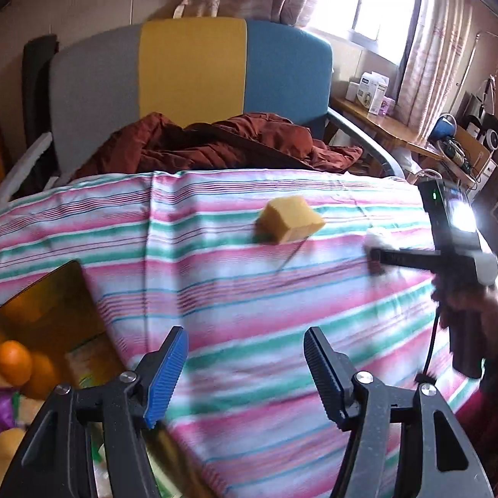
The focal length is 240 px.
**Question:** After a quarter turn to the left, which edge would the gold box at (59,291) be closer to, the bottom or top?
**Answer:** Bottom.

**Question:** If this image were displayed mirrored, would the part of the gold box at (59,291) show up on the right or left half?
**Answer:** Right.

